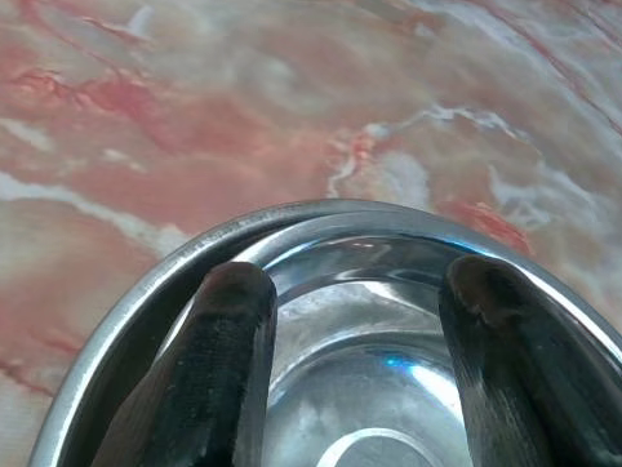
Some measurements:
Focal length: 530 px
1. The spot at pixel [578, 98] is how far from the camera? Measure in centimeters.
40.9 centimeters
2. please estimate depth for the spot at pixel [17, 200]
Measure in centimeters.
18.7 centimeters
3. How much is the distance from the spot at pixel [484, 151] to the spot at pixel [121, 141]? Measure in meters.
0.200 meters
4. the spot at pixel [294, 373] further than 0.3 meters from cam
no
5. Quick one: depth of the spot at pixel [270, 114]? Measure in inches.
10.4 inches
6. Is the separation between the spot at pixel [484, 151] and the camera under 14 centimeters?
no
